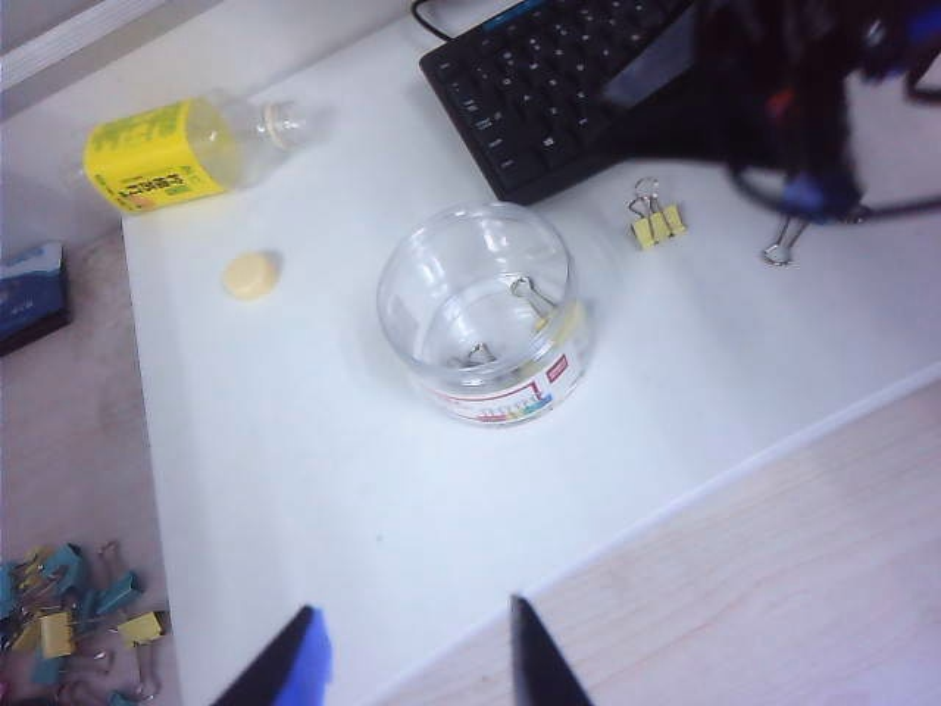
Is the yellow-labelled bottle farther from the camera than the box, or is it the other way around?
The yellow-labelled bottle
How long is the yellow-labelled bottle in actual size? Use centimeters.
17.6cm
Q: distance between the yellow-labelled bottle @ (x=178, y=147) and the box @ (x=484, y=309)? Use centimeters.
25.0cm
